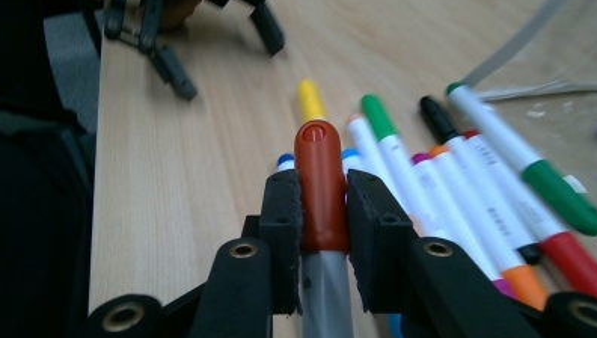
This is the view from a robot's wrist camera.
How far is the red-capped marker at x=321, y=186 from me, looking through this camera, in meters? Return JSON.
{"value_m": 0.106}
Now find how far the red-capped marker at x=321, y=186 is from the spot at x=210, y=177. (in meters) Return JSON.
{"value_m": 0.127}
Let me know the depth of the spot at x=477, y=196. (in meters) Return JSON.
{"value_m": 0.200}
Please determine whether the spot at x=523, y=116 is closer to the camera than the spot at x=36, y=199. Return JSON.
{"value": false}
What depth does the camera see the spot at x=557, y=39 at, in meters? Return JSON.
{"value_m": 0.340}
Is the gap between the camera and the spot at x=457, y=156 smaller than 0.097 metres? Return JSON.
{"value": false}
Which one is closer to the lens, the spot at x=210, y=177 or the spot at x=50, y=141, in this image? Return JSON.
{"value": "spot at x=210, y=177"}
